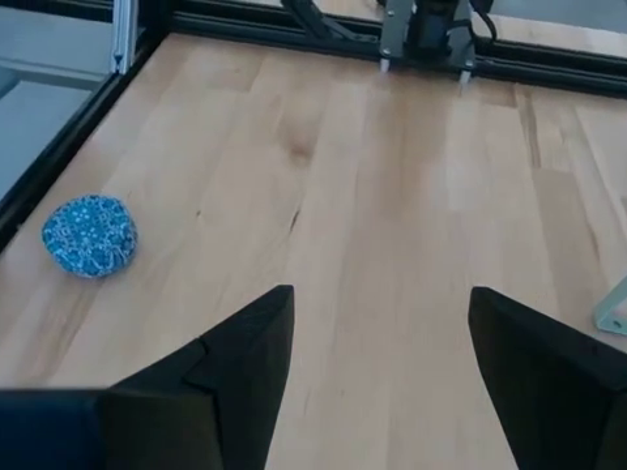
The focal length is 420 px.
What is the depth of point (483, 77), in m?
0.566
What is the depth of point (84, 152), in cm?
42.2
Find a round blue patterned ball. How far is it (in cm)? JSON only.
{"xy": [89, 233], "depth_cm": 31.7}
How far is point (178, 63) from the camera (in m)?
0.530
